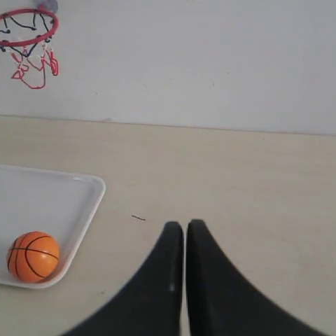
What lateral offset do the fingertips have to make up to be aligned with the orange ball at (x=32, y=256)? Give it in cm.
Left by 17.4 cm.
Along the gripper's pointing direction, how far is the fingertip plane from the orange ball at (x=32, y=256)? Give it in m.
Around 0.238 m.
